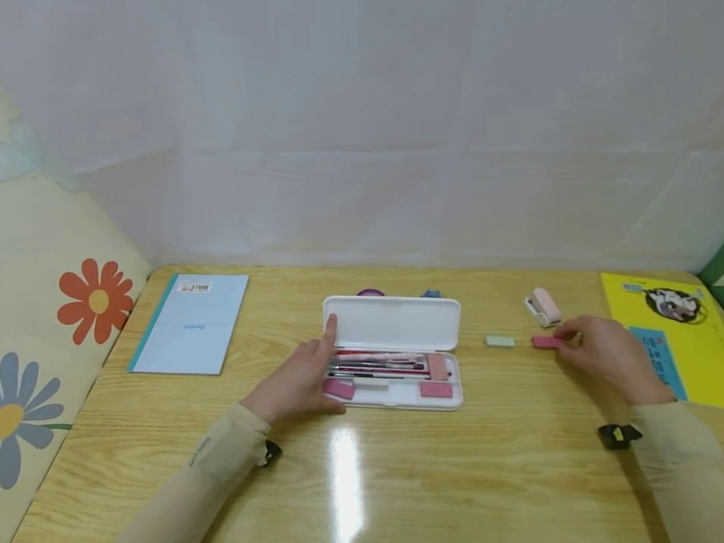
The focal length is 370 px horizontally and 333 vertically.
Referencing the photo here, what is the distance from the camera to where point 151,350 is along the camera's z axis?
1.845 ft

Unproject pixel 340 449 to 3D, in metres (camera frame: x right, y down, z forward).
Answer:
(-0.029, 0.258, 0.482)

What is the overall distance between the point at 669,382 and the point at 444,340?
0.320m

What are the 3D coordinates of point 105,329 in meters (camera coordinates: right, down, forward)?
(-0.407, 0.101, 0.563)

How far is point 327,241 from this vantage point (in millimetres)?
656

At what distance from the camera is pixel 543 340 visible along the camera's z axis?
1.962ft

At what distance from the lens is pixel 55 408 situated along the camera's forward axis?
0.463 metres

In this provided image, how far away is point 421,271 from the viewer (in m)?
0.707

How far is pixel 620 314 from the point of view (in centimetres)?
61.6

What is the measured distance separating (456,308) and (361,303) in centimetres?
14.0

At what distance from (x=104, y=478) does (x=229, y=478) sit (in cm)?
20.1

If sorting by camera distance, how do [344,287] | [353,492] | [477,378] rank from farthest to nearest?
[344,287]
[477,378]
[353,492]

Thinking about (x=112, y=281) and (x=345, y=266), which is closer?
(x=112, y=281)

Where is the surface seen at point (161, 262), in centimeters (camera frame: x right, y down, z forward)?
(-37.6, -1.8, 67.2)

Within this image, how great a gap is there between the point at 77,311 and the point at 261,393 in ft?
1.023

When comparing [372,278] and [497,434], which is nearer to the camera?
[497,434]

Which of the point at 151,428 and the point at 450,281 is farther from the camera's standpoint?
the point at 450,281

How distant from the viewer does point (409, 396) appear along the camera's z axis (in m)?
0.527

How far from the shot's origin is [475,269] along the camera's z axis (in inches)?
27.87

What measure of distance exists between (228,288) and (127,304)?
17.2 centimetres

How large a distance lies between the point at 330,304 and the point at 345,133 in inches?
10.63

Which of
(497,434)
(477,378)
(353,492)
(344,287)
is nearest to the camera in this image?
(353,492)

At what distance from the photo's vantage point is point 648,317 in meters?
0.615
